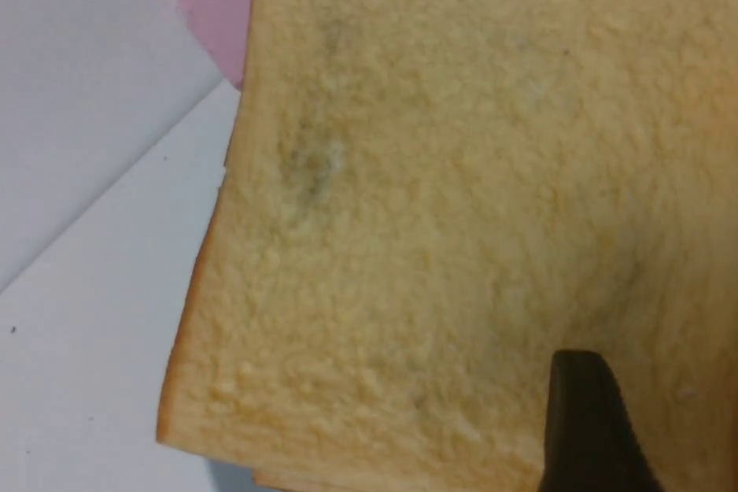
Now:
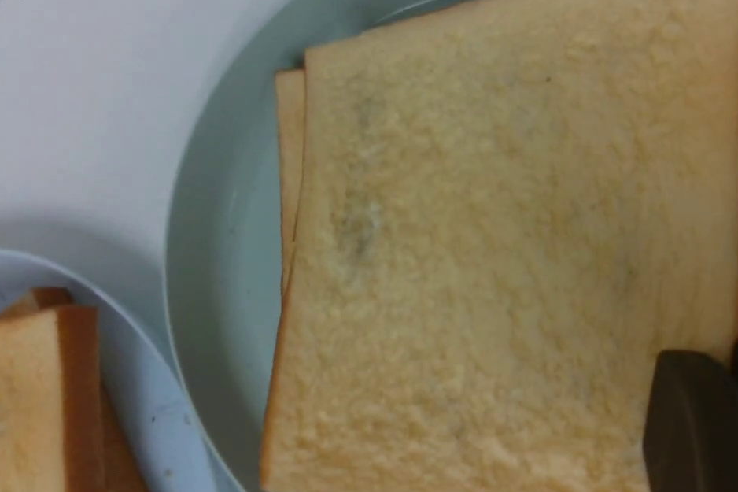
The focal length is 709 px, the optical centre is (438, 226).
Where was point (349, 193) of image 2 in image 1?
moved
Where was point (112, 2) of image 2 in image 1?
out of view
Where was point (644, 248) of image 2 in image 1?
moved
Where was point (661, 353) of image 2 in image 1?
on the gripper
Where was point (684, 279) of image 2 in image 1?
moved
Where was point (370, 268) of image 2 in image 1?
moved
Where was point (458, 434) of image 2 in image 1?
moved
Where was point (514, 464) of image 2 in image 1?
moved
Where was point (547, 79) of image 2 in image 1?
moved
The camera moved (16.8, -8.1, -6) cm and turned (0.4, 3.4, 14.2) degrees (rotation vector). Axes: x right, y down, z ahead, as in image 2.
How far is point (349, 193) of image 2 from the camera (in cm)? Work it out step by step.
Match in image 1: it moved, so can't triangulate
Estimated depth ~ 17.3 cm
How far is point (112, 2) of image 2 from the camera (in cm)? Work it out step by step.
Match in image 1: out of view, so can't triangulate
Estimated depth ~ 27.1 cm
